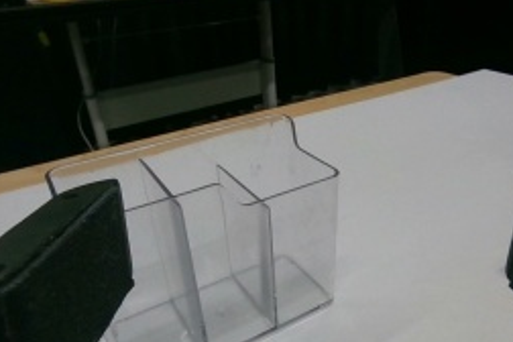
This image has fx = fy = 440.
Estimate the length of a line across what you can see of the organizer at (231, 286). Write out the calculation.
Physical size ≈ 11.8 cm
Opposite edges: (178, 138), (253, 341)
Apparent size = √((253 - 178)² + (341 - 138)²) = 216 px
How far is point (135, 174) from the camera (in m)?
0.229
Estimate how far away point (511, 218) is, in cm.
33.8
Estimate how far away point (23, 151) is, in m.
1.722
